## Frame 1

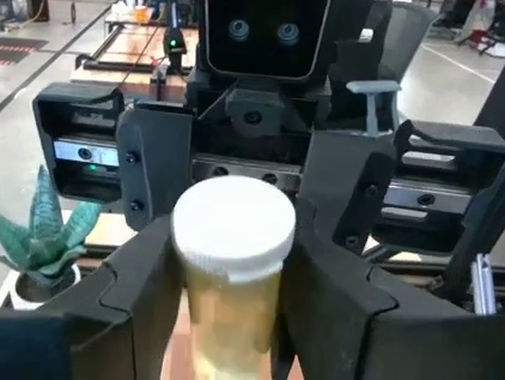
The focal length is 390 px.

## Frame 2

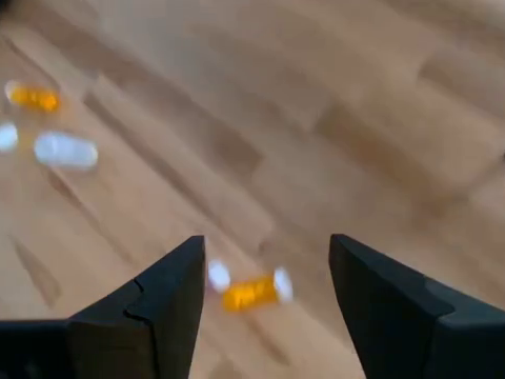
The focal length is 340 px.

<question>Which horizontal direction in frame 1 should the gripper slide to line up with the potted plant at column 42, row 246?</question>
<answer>Left.</answer>
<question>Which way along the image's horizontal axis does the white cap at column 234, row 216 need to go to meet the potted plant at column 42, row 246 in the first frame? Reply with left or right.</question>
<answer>Left.</answer>
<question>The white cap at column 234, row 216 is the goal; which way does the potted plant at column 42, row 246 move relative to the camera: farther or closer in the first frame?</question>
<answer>Closer.</answer>
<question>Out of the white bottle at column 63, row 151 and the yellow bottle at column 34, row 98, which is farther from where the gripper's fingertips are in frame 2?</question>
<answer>The yellow bottle.</answer>
